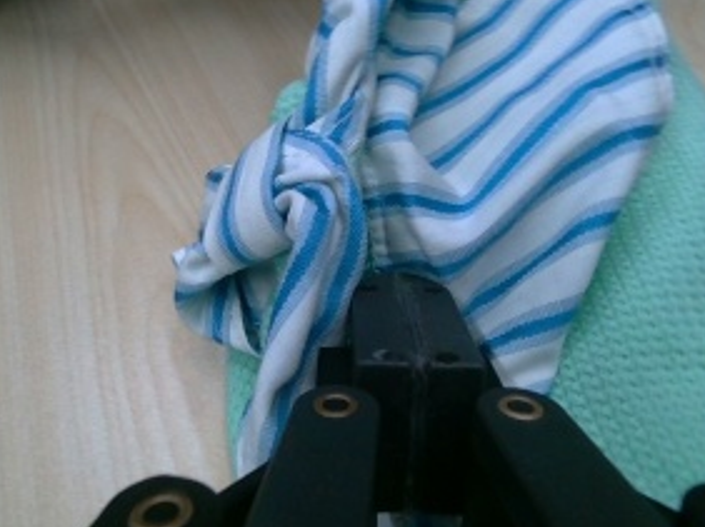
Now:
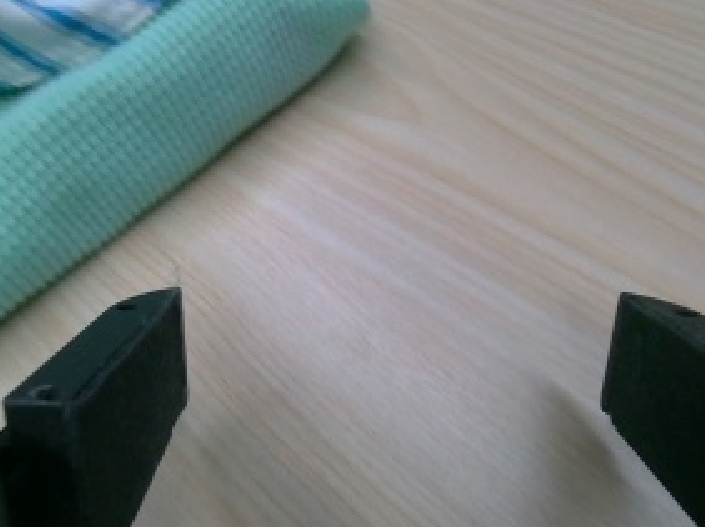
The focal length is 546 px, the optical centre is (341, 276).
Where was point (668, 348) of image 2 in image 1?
on the gripper
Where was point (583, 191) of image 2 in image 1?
out of view
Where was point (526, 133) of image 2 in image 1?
out of view
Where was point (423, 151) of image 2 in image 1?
out of view
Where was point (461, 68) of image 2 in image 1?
out of view
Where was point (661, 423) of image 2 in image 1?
on the gripper
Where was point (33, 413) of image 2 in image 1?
on the gripper
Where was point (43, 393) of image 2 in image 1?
on the gripper
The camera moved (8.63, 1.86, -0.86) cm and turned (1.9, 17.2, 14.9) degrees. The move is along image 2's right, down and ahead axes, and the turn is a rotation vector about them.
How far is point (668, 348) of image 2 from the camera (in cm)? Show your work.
Same point in image 1: it moves with the camera, so can't triangulate
Estimated depth ≈ 7.3 cm
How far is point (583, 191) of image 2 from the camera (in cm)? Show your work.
Same point in image 1: out of view, so can't triangulate
Estimated depth ≈ 13.8 cm
